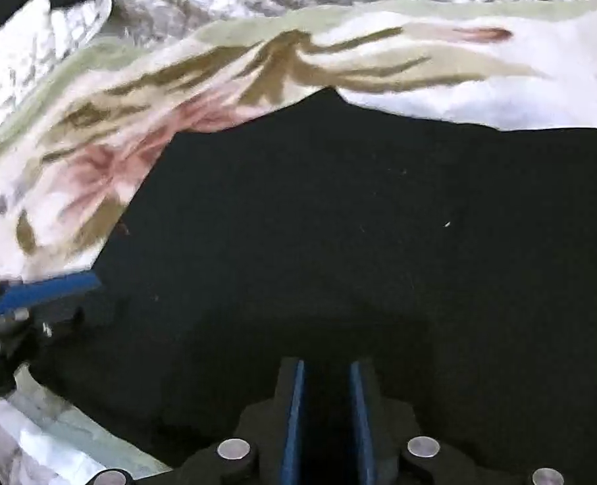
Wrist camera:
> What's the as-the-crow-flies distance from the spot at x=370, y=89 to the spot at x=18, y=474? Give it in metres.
~0.355 metres.
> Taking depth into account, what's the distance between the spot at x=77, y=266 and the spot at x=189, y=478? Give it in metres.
~0.228 metres.
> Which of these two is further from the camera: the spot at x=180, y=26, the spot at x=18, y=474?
The spot at x=180, y=26.
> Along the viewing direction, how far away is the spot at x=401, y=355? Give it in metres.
~0.132 metres.
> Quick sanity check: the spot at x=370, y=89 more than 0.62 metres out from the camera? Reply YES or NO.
NO.
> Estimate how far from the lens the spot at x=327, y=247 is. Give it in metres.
~0.174 metres.
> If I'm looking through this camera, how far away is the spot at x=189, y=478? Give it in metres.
~0.068 metres.
